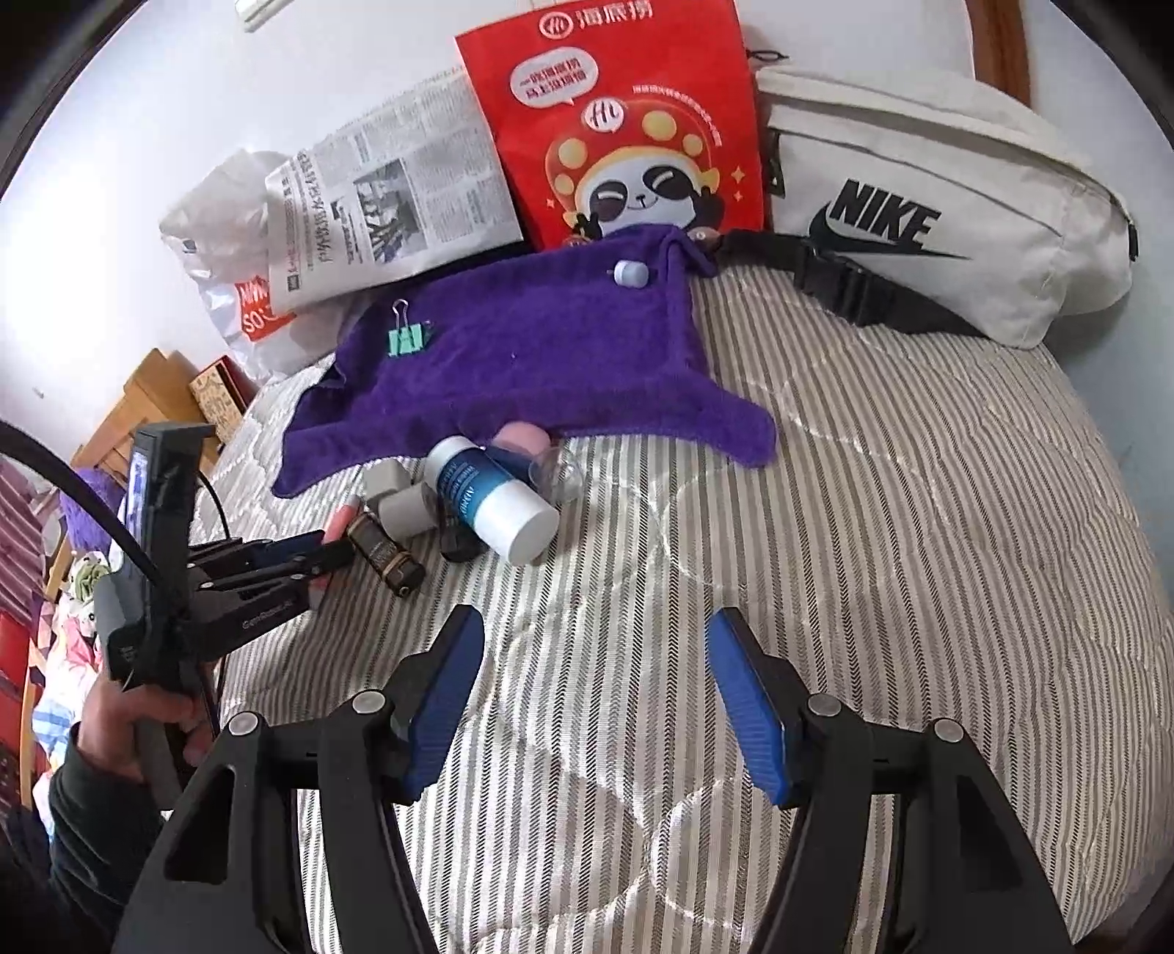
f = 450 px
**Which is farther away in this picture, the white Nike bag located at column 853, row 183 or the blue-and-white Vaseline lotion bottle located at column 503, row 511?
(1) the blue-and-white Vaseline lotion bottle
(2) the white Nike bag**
2

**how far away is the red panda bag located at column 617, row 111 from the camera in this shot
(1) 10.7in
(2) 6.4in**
1

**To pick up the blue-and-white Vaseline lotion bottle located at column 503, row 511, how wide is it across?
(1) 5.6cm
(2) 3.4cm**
2

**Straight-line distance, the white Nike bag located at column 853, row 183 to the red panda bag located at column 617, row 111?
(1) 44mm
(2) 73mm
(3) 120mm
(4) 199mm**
4

